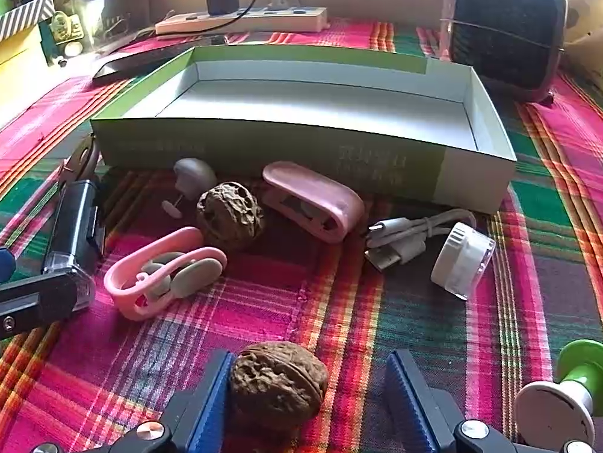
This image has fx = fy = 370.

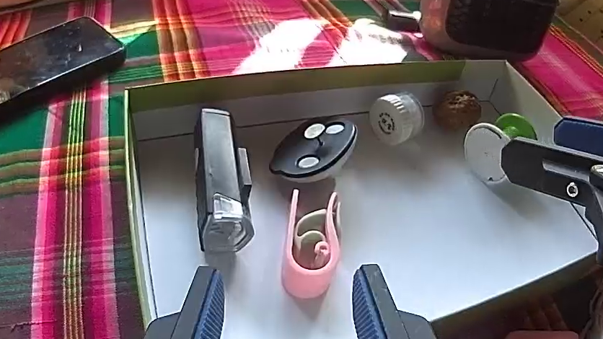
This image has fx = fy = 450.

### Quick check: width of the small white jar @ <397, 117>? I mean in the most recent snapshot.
Side to side, the width of the small white jar @ <397, 117> is about 30 millimetres.

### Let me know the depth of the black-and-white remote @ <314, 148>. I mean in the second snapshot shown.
Along the camera's viewing axis, the black-and-white remote @ <314, 148> is 213 millimetres out.

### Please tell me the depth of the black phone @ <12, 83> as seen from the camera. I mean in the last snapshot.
The camera is separated from the black phone @ <12, 83> by 241 millimetres.

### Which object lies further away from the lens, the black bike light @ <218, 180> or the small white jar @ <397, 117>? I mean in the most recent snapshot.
Of the black bike light @ <218, 180> and the small white jar @ <397, 117>, the more distant from the viewpoint is the small white jar.

